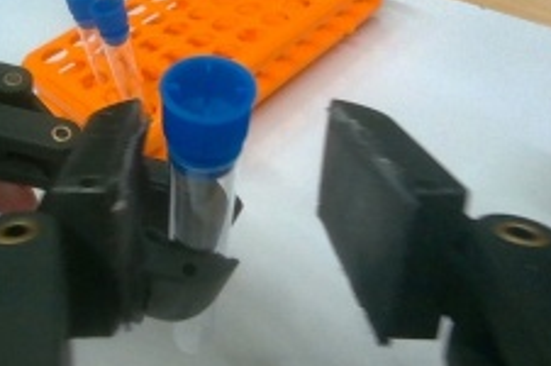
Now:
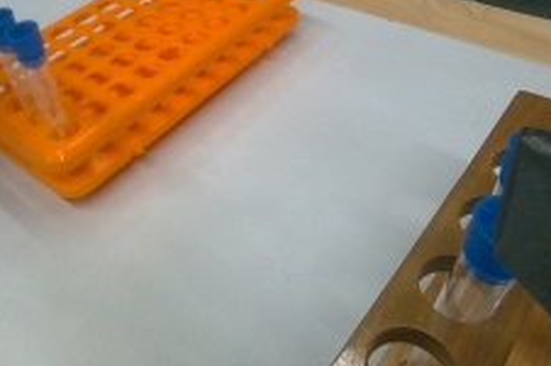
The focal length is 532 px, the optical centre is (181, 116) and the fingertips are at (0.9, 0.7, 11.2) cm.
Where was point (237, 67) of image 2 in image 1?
[316, 51]
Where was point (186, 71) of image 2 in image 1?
[266, 54]
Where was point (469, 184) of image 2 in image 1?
out of view
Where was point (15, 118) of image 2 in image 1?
[88, 95]
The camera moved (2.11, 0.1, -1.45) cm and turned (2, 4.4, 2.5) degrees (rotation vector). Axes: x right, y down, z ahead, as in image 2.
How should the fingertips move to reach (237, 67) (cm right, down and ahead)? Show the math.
In image 1: (316, 51)
Lens distortion: small
Without the rotation = (316, 51) rotated by (-2, -4.4, -2.5) degrees = (270, 66)
Shift in x = 270 - 237 = 33 px
Pixels from centre = 270 - 181 = 89 px
Depth = (focal length × move right - pixels from centre × move ahead) / shift = (532 × 2.11 - 89 × (-1.45)) / 33 = (1122.52 - (-129.05)) / 33 = 1251.57 / 33 = 37.9 cm
Right of the camera = (x - centre x) × depth / focal length = (237 - 181) × 37.9 / 532 = 4.0 cm
Down from the camera = (y - centre y) × depth / focal length = (67 - 116) × 37.9 / 532 = -3.5 cm
From the fingertips = (right, down, depth) - fingertips = (4.0, -3.5, 37.9) - (0.9, 0.7, 11.2) = (3.1, -4.2, 26.7) cm
If I closed now, would that point be between the fingertips? no
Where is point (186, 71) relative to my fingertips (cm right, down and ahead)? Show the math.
In image 1: (266, 54)
Lens distortion: small
Without the rotation = (266, 54) rotated by (-2, -4.4, -2.5) degrees = (222, 71)
Shift in x = 222 - 186 = 36 px
Pixels from centre = 222 - 181 = 41 px
Depth = (focal length × move right - pixels from centre × move ahead) / shift = (532 × 2.11 - 41 × (-1.45)) / 36 = (1122.52 - (-59.45)) / 36 = 1181.97 / 36 = 32.8 cm
Right of the camera = (x - centre x) × depth / focal length = (186 - 181) × 32.8 / 532 = 0.3 cm
Down from the camera = (y - centre y) × depth / focal length = (71 - 116) × 32.8 / 532 = -2.8 cm
From the fingertips = (right, down, depth) - fingertips = (0.3, -2.8, 32.8) - (0.9, 0.7, 11.2) = (-0.6, -3.5, 21.6) cm
If I closed now, would that point be between the fingertips? no
